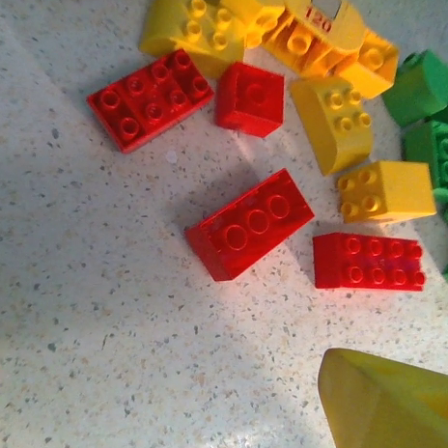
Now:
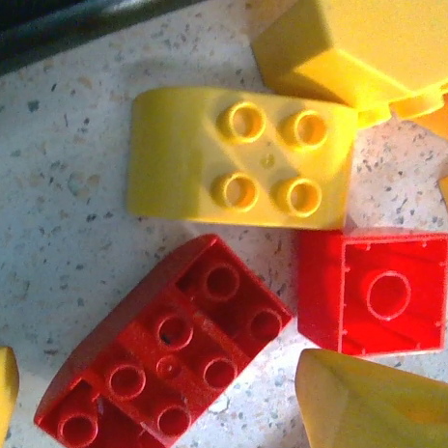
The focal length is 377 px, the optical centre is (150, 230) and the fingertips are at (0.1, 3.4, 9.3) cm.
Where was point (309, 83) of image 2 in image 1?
[225, 7]
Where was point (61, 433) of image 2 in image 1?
[103, 95]
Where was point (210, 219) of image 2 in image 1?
[180, 40]
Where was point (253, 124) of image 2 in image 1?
[201, 6]
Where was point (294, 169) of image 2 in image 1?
[217, 31]
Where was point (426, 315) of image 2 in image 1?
[275, 108]
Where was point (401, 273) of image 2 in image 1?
[262, 87]
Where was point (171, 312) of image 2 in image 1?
[160, 63]
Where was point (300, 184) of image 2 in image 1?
[219, 35]
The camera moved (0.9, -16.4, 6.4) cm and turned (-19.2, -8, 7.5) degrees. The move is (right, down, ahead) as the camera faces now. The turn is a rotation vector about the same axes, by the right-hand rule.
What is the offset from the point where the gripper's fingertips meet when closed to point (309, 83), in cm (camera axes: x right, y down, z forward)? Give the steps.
In image 1: (225, 7)
Lens distortion: small
Without the rotation = (225, 7) rotated by (19.2, 8, -7.5) degrees = (266, -250)
Shift in y = -250 - 83 = -333 px
Pixels from centre = -250 - 230 = -480 px
Depth = (focal length · move down - pixels from centre · move ahead) / shift = (377 · (-16.4) - (-480) · 6.4) / (-333) = (-6182.8 - (-3072)) / (-333) = -3110.8 / (-333) = 9.3 cm
Right of the camera = (x - centre x) · depth / focal length = (309 - 150) · 9.3 / 377 = 3.9 cm
Down from the camera = (y - centre y) · depth / focal length = (83 - 230) · 9.3 / 377 = -3.6 cm
Offset = (right, down, depth) - fingertips = (3.9, -3.6, 9.3) - (0.1, 3.4, 9.3) = (3.8, -7.0, 0.0) cm
Between the fingers? no
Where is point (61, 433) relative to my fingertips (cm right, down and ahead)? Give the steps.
In image 1: (103, 95)
Lens distortion: small
Without the rotation = (103, 95) rotated by (19.2, 8, -7.5) degrees = (122, -65)
Shift in y = -65 - 433 = -498 px
Pixels from centre = -65 - 230 = -295 px
Depth = (focal length · move down - pixels from centre · move ahead) / shift = (377 · (-16.4) - (-295) · 6.4) / (-498) = (-6182.8 - (-1888)) / (-498) = -4294.8 / (-498) = 8.6 cm
Right of the camera = (x - centre x) · depth / focal length = (61 - 150) · 8.6 / 377 = -2.0 cm
Down from the camera = (y - centre y) · depth / focal length = (433 - 230) · 8.6 / 377 = 4.6 cm
Offset = (right, down, depth) - fingertips = (-2.0, 4.6, 8.6) - (0.1, 3.4, 9.3) = (-2.1, 1.2, -0.7) cm
Between the fingers? maybe
